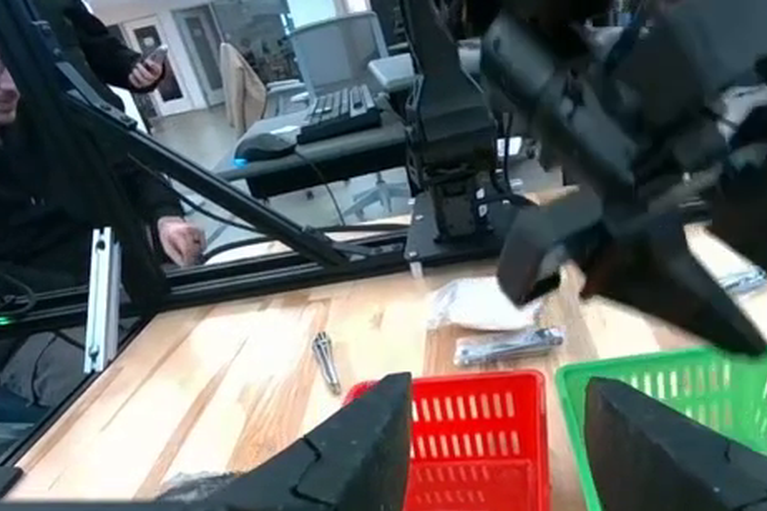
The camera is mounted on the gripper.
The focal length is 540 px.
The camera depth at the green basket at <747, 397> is 0.289 metres.
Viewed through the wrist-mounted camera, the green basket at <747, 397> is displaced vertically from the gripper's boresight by 0.095 metres down.
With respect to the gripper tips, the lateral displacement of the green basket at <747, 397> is 0.152 metres right.
